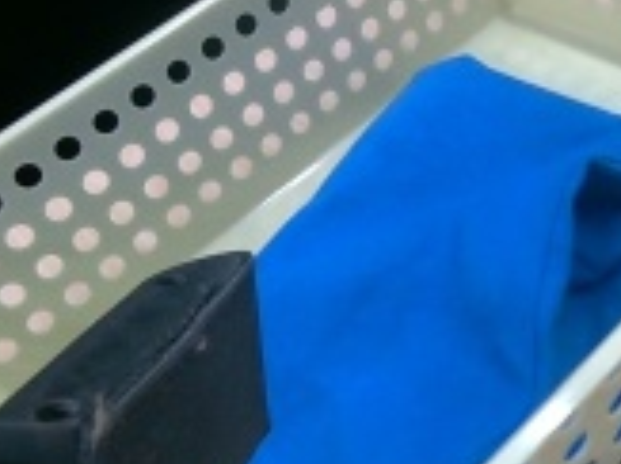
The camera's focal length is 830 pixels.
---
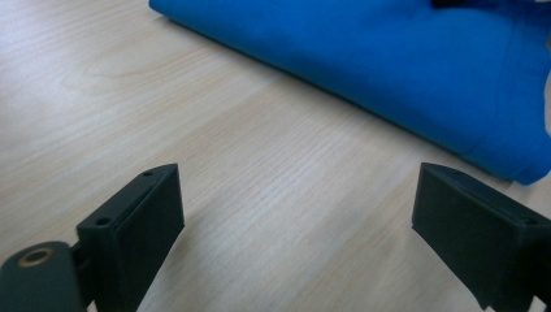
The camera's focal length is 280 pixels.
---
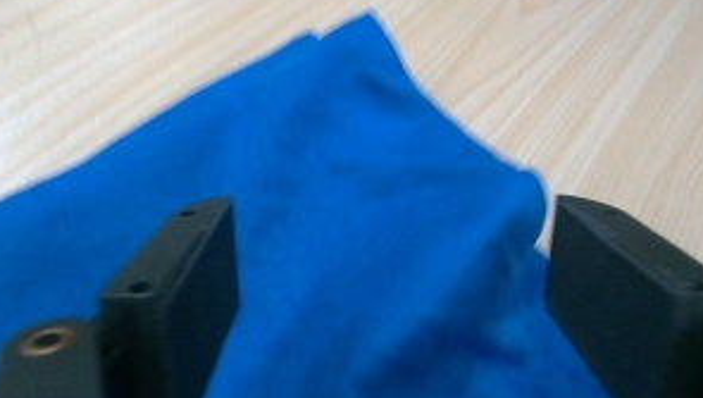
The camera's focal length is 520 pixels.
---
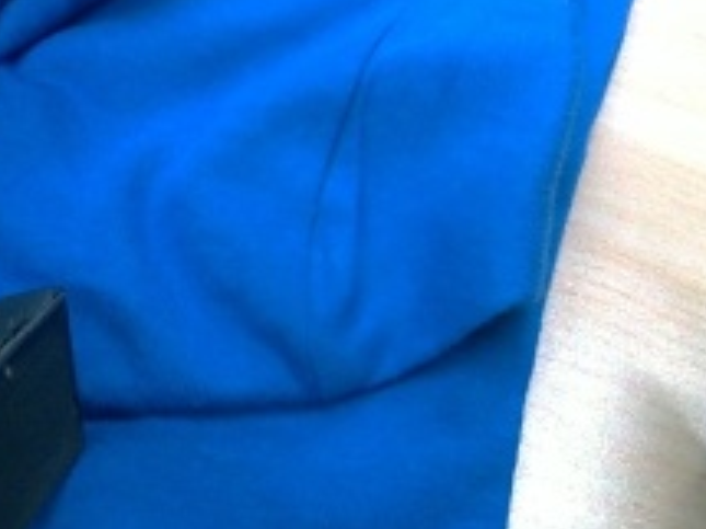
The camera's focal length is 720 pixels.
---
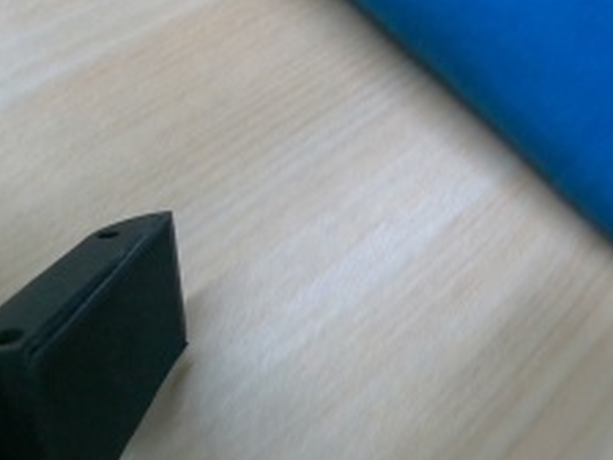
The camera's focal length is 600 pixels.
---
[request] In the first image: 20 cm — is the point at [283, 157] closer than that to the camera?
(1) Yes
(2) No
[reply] (2) No
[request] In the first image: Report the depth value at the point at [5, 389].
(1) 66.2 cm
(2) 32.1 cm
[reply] (2) 32.1 cm
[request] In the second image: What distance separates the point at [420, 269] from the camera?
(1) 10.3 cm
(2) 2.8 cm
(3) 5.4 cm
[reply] (1) 10.3 cm
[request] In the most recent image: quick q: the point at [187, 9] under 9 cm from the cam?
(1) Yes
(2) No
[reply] (2) No
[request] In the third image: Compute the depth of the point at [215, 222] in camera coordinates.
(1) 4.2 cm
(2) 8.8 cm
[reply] (2) 8.8 cm
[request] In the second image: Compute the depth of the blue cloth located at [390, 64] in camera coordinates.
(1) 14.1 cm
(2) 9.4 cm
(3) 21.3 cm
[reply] (1) 14.1 cm
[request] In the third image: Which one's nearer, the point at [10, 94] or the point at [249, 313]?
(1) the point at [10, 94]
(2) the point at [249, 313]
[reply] (2) the point at [249, 313]
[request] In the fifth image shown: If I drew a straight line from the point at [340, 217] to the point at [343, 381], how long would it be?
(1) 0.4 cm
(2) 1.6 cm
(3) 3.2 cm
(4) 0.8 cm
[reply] (3) 3.2 cm
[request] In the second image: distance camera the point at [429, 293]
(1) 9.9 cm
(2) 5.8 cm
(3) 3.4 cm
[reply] (1) 9.9 cm
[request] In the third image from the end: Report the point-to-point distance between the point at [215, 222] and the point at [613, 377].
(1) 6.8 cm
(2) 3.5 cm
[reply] (1) 6.8 cm
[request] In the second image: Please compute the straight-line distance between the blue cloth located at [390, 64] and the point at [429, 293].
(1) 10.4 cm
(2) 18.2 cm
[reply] (1) 10.4 cm
